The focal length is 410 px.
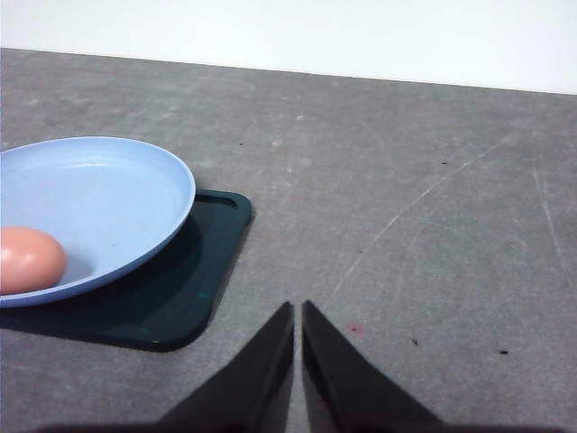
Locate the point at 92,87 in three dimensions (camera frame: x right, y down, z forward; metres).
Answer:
(-0.290, -0.182, 0.584)

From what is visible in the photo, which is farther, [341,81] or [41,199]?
[341,81]

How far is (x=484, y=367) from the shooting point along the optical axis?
24.0 cm

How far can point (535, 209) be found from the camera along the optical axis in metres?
0.380

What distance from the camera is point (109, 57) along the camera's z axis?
707 mm

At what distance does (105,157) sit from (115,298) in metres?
0.167

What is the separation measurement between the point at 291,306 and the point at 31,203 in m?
0.306

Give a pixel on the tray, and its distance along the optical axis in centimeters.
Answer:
(194,298), 26.3 centimeters

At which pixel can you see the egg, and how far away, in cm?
[29,259], 24.0 cm

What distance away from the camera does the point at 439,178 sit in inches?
16.53

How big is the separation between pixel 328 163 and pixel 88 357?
0.288 meters

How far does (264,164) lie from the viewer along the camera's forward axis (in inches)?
16.79

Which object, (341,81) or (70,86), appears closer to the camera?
(70,86)

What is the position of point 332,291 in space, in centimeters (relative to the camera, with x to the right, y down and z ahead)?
(2.5, 5.3, 28.3)

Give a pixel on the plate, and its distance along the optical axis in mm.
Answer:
(117, 194), 349 mm

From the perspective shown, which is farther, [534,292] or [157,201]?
[157,201]

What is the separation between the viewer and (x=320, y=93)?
612mm

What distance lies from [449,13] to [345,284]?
1.641 ft

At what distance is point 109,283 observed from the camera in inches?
10.76

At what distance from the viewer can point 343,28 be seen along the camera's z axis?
0.638 metres
